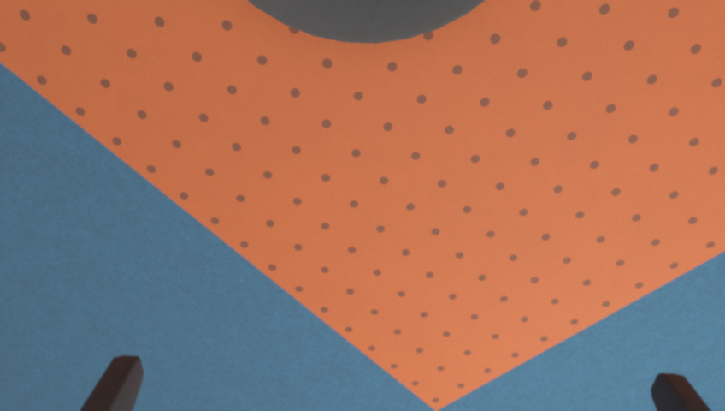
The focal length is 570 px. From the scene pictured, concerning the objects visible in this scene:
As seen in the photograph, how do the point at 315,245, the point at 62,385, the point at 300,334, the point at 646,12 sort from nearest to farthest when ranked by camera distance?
1. the point at 646,12
2. the point at 315,245
3. the point at 300,334
4. the point at 62,385

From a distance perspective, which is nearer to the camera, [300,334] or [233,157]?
[233,157]

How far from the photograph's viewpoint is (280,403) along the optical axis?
175.8 centimetres

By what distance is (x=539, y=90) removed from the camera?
1.090 feet

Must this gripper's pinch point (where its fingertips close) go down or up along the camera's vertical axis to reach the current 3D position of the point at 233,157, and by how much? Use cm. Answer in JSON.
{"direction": "up", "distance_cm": 6.2}

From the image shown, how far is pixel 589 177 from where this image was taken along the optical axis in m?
0.36

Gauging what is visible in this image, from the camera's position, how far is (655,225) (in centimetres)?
37.9

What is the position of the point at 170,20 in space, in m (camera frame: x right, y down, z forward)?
(-0.106, -0.103, 0.316)

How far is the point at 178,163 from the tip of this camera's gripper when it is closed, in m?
0.29

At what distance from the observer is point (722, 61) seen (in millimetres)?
321

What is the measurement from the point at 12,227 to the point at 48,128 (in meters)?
0.32

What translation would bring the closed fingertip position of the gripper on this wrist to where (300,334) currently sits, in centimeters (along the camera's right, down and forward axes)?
(-18.2, 33.1, 149.5)

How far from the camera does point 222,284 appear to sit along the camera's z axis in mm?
1514

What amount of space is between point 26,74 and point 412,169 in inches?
9.32

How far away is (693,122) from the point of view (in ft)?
1.12

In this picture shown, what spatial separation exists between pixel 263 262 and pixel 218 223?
43 mm

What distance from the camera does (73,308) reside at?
157.1cm

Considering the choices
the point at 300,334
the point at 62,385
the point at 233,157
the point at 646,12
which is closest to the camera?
the point at 646,12

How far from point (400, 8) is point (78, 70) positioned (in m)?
0.19

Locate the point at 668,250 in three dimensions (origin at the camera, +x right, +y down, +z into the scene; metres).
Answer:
(0.209, 0.031, 0.389)

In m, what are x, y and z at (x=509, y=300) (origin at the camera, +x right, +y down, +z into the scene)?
(0.108, 0.070, 0.416)

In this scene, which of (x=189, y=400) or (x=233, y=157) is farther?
(x=189, y=400)

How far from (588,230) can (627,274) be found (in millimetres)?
51

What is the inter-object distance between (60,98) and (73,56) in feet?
0.10

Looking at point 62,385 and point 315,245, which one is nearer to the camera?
point 315,245

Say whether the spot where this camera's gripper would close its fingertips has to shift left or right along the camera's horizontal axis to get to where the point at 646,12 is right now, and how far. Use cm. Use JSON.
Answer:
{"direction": "right", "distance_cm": 14.7}

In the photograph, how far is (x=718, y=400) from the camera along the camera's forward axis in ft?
5.60
